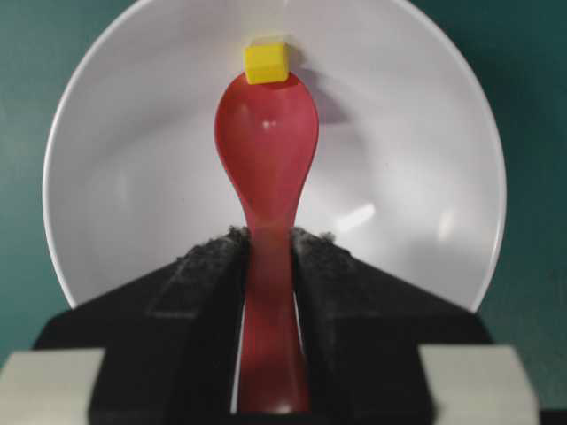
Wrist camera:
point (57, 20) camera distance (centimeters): 27
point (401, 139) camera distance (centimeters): 22
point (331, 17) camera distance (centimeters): 20
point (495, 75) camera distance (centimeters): 24
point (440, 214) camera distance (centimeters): 20
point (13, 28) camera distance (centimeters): 27
